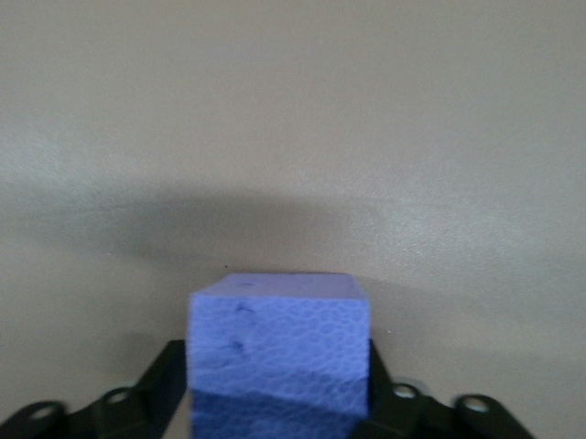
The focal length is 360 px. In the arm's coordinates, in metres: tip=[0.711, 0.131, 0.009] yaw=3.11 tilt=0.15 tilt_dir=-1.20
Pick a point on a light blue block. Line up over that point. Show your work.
Light blue block: pixel (277, 342)
Spot straight below the gripper: (271, 349)
Error right in the image ≈ 0.007 m
Error up in the image ≈ 0.020 m
Image right, in the arm's axes = (cos(yaw), sin(yaw)) = (cos(3.11), sin(3.11)) = (-1.000, 0.032)
Image up, in the arm's axes = (-sin(yaw), cos(yaw)) = (-0.032, -1.000)
Move = error right × image right + error up × image up = 0.007 × (-1.000, 0.032) + 0.020 × (-0.032, -1.000) = (-0.008, -0.020) m
New position = tip + move = (0.711, 0.131) + (-0.008, -0.020) = (0.703, 0.111) m
Length of the move = √((-0.008)² + (-0.020)²) = 0.022 m
Lined up before moving (within 0.02 m)? 0.022 ≥ 0.02, so no
